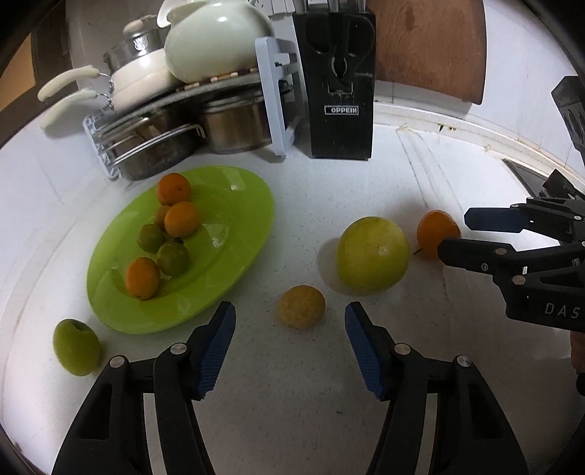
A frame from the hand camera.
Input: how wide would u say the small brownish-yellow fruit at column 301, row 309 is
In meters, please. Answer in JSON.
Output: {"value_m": 0.028}
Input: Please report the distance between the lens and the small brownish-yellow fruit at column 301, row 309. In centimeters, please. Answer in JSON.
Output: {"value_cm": 12.8}
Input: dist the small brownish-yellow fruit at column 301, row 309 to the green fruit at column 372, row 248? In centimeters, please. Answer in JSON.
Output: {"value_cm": 5.4}
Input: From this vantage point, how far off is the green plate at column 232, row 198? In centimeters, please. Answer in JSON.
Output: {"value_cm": 22.7}
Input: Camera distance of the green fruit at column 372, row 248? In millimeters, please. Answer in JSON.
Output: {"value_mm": 123}
